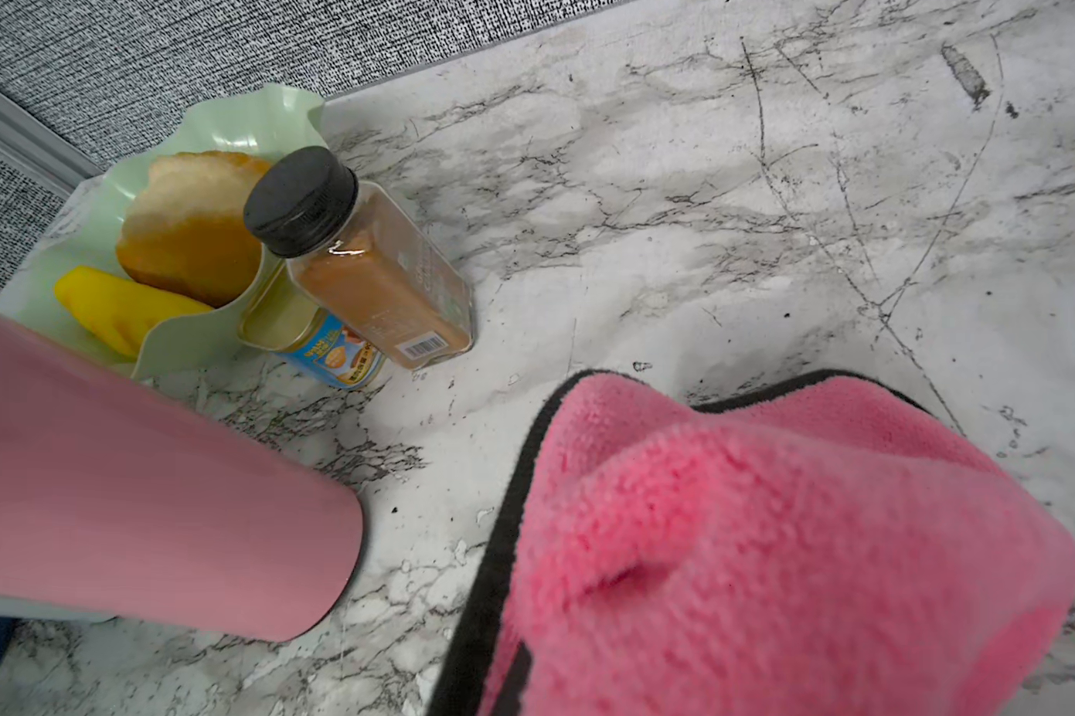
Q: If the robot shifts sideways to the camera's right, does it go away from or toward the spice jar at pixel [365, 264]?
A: away from
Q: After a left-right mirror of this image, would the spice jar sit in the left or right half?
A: right
